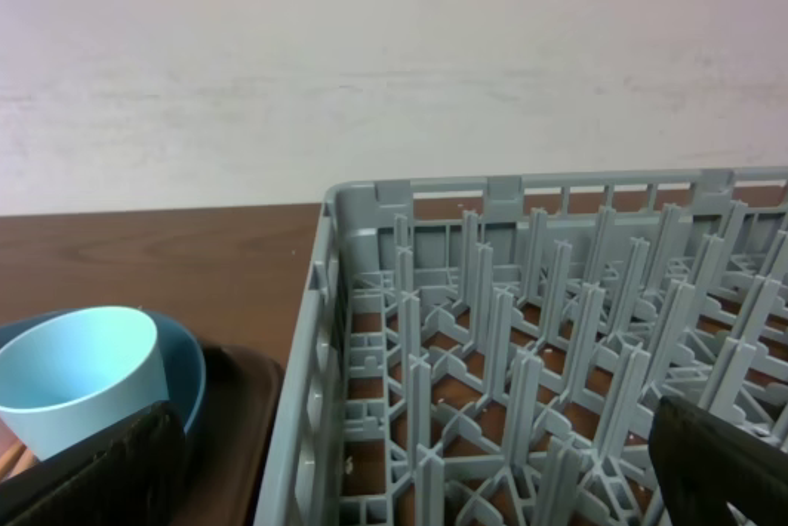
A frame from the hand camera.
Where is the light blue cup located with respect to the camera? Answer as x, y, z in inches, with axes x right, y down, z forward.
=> (-7.4, 2.5, 10.6)
